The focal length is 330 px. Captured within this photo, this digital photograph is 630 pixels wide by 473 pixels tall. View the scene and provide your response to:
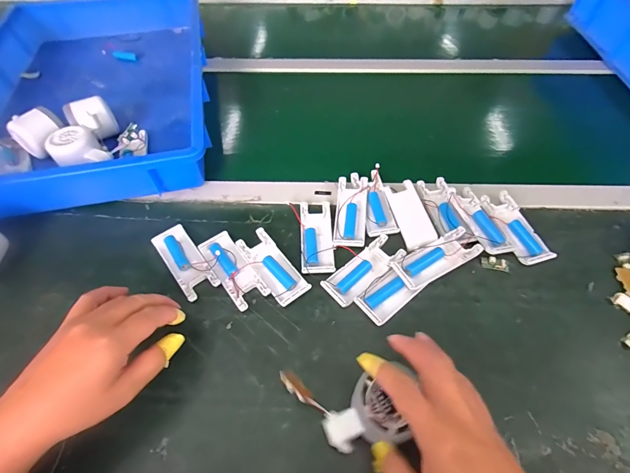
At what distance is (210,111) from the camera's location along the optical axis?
67.9 centimetres

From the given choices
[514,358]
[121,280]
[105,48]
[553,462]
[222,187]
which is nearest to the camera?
[553,462]

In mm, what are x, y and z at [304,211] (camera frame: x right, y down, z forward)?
(-14, -33, 433)

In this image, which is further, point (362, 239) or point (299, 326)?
point (362, 239)

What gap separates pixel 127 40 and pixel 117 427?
0.72 m

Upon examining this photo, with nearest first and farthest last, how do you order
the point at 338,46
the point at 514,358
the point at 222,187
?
the point at 514,358 → the point at 222,187 → the point at 338,46

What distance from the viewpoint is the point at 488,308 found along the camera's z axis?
1.190ft

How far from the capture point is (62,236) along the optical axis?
0.41 meters

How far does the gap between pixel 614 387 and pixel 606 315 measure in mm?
76

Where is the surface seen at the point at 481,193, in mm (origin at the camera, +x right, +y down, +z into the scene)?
(225, -58, 443)

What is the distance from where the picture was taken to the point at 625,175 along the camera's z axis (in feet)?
2.01

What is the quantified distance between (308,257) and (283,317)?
7.4 centimetres

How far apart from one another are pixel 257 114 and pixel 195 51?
0.22 metres

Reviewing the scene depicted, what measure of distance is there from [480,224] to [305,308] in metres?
0.24

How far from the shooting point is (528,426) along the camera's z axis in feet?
0.98

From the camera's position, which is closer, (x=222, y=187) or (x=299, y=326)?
(x=299, y=326)

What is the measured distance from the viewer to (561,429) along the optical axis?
29.8cm

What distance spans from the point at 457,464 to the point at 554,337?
0.22m

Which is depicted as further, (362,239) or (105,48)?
(105,48)

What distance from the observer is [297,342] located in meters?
0.34

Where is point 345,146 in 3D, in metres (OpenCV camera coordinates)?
(0.080, -0.235, 0.860)

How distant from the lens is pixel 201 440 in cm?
29.4

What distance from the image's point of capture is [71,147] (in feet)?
1.41
